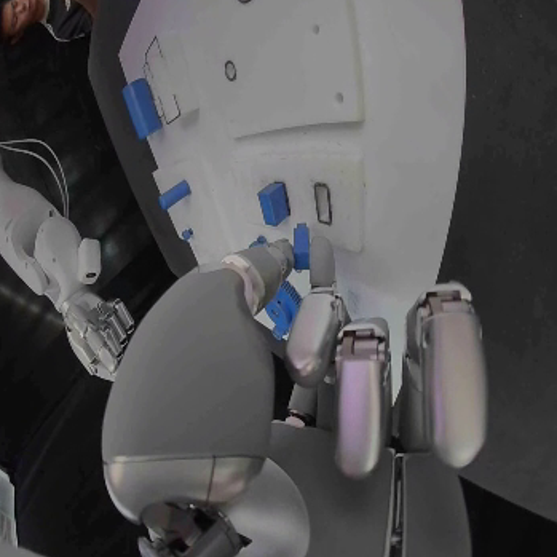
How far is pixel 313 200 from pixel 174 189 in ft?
0.566

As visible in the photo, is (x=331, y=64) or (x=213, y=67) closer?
(x=331, y=64)

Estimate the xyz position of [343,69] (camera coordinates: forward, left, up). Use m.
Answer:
(0.089, -0.032, 0.085)

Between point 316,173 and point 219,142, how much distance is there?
0.356 feet

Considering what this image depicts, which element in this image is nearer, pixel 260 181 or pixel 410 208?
pixel 410 208

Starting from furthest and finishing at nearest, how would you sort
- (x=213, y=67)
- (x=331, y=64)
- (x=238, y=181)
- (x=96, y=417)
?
1. (x=96, y=417)
2. (x=238, y=181)
3. (x=213, y=67)
4. (x=331, y=64)

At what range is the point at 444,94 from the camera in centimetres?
6.9

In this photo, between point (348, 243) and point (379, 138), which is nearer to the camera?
point (379, 138)

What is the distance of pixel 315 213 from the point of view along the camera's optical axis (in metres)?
0.152

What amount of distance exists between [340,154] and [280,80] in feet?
0.170

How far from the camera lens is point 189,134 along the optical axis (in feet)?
0.694

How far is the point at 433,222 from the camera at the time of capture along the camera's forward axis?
10.3 cm

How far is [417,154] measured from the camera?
0.092 meters

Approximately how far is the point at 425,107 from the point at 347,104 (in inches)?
1.56

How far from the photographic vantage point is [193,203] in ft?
0.876

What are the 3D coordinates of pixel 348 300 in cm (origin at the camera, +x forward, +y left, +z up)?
(18.4, -6.1, -1.5)

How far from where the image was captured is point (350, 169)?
0.387 ft

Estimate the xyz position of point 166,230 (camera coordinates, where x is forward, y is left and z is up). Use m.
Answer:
(0.462, 0.256, 0.091)

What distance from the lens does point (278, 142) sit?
0.148 metres

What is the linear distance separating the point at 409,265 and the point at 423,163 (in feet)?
0.179

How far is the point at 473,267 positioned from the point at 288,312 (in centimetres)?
17.4

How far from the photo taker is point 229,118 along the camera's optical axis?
15.6 centimetres

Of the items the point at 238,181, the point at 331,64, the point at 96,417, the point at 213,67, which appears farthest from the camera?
the point at 96,417
